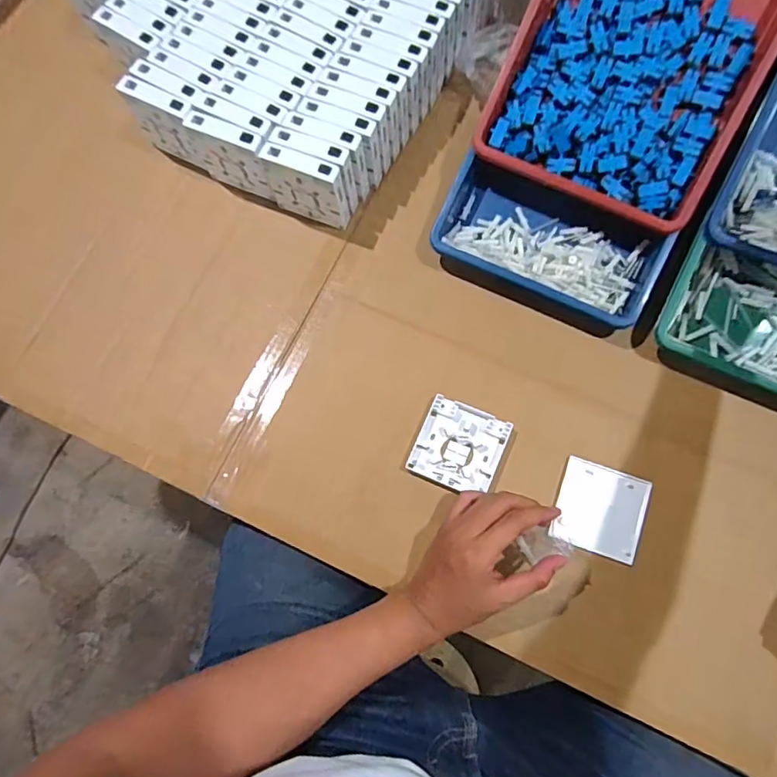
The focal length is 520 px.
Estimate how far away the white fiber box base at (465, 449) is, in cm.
54.7
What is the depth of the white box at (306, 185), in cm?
58.1
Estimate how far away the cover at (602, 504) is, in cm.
52.8
